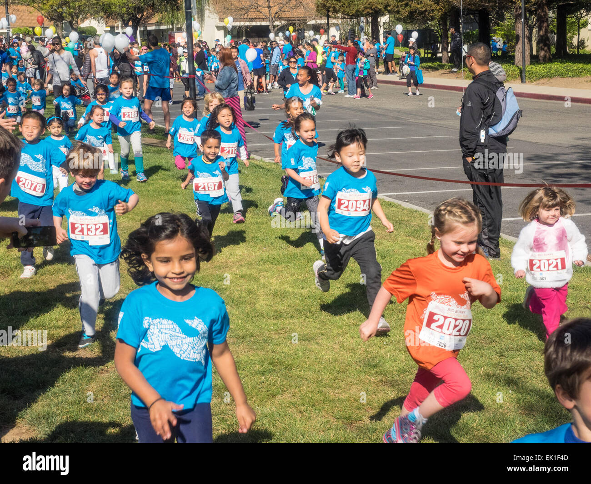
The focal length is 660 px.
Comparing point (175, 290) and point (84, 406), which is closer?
point (175, 290)

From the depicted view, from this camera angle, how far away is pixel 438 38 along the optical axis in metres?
53.0

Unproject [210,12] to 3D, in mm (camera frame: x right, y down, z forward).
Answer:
(-9157, -24795, 70812)

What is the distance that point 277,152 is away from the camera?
32.0ft

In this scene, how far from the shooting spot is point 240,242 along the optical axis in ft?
29.6

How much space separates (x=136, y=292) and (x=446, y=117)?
1949 cm

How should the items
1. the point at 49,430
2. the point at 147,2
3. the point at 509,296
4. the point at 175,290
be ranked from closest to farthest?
the point at 175,290
the point at 49,430
the point at 509,296
the point at 147,2

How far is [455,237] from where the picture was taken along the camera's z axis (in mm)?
3725

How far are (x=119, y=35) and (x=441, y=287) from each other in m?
20.2

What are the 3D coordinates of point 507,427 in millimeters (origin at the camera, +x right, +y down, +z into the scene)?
(1393, 1224, 4316)

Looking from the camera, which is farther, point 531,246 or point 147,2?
point 147,2

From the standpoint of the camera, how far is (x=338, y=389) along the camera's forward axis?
4961 mm

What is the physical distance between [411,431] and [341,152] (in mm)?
2803

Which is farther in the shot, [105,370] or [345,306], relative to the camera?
[345,306]

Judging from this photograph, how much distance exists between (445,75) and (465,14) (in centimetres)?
612

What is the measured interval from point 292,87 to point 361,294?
6.15 m

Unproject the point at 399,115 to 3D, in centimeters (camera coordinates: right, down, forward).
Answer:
(355, -434, 2244)

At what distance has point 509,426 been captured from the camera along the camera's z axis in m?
4.34

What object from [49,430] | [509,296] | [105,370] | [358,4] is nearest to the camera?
[49,430]

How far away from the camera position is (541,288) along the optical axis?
18.0 ft

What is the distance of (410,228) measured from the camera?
9062 millimetres

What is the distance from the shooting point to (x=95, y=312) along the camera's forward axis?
226 inches

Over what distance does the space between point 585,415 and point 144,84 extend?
1915 centimetres
